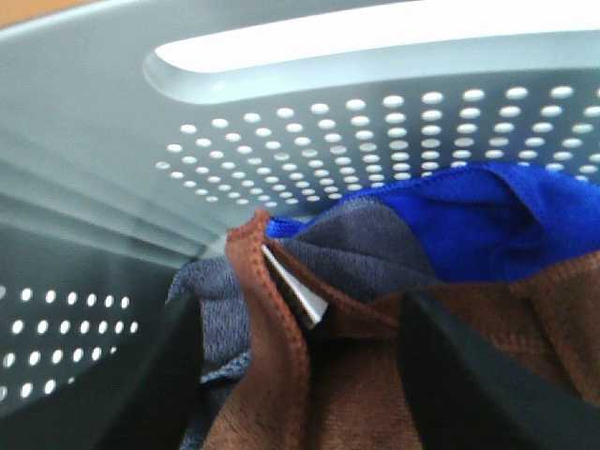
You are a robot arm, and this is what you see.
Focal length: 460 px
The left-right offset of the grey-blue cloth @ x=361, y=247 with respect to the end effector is 26 mm to the right.
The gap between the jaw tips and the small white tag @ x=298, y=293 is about 14 mm.
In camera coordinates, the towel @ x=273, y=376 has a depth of 132 mm.
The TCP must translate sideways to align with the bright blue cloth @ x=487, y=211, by 74 mm to the right.
